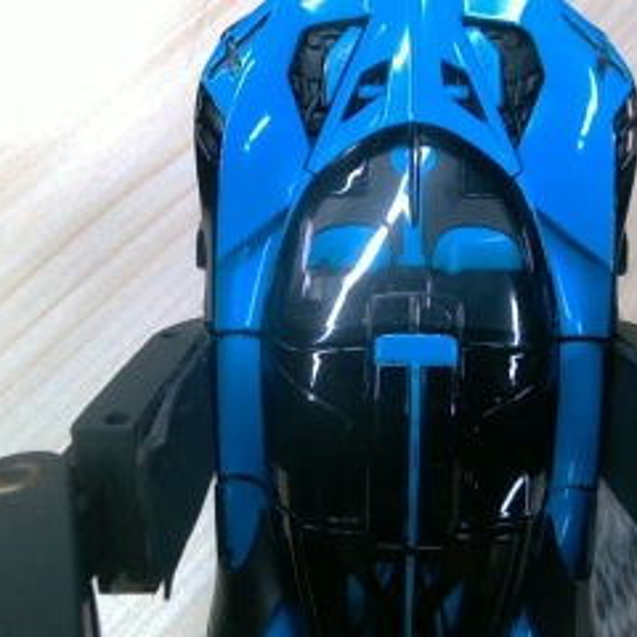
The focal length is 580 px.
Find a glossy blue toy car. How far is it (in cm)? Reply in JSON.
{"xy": [418, 126], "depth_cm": 7.9}
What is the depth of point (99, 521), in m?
0.066
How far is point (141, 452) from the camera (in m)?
0.065
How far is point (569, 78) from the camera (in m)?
0.079
